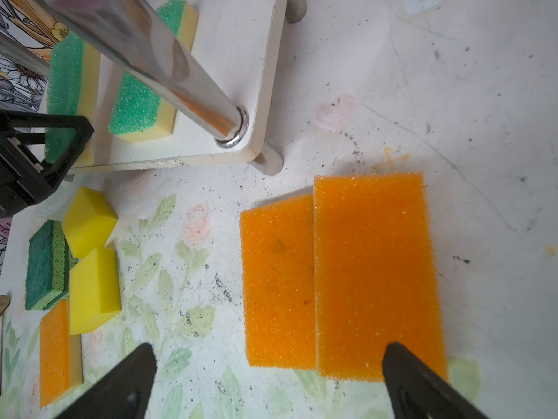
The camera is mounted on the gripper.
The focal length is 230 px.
Would a coin placed midway between the dark green sponge seen at (x=44, y=268) and the orange sponge seen at (x=375, y=271) be on the left of the orange sponge seen at (x=375, y=271) in the photo?
Answer:
yes
Explaining to a person looking back at the camera: is the dark green sponge seen at (x=44, y=268) on their left or right relative to the orange sponge seen at (x=375, y=271)?
Answer:
right
Suppose you list the objects from nearest to farthest relative to the camera. Is the orange sponge seen at (x=375, y=271) listed later than the yellow sponge seen at (x=89, y=221)?
Answer:
no
Does the orange sponge seen at (x=375, y=271) fail to be farther from the camera than the yellow sponge seen at (x=89, y=221)?
Answer:
yes
Suppose a half-photo thumbnail must exclude the yellow sponge seen at (x=89, y=221). Which half, right or left, should it show?
Answer:
right
